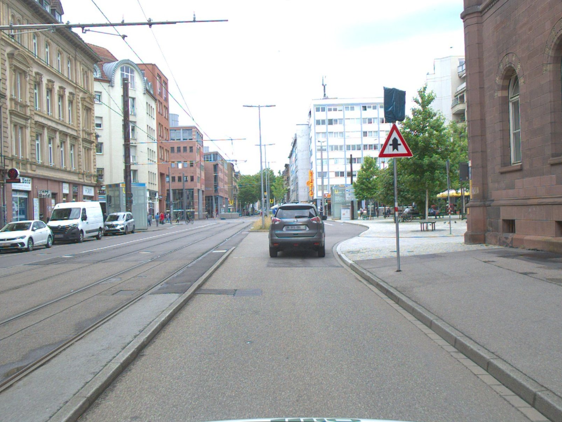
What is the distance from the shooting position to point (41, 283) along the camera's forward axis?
12598 millimetres

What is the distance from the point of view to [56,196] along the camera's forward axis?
43648mm

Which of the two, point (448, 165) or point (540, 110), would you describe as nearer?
point (540, 110)

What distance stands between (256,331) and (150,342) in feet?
4.55

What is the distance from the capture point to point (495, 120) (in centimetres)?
1749

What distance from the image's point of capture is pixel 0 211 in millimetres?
34382

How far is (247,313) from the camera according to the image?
8.45 m

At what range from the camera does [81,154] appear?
49268 mm

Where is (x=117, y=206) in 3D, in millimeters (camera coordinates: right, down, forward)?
(-16161, -419, 56099)

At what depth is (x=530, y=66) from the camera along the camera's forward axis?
15.0 meters

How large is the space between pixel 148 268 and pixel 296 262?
4264 mm

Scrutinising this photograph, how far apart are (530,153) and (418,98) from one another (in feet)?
58.5

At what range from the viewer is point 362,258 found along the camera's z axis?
54.1 ft

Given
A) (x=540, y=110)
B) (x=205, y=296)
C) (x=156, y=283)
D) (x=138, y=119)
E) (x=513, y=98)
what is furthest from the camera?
(x=138, y=119)

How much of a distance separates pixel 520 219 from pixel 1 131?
101 ft

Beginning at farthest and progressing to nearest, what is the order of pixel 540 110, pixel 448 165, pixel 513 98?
pixel 448 165 → pixel 513 98 → pixel 540 110

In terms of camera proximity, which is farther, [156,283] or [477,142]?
[477,142]

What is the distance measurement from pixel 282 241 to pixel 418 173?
17.2 metres

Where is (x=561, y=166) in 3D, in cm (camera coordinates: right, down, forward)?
(677, -102, 1363)

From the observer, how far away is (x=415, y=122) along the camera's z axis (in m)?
31.7

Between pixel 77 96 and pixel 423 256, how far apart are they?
1620 inches

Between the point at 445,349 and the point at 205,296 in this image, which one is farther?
the point at 205,296

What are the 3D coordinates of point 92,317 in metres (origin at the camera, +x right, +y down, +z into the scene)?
(-2.71, 1.46, 8.20)
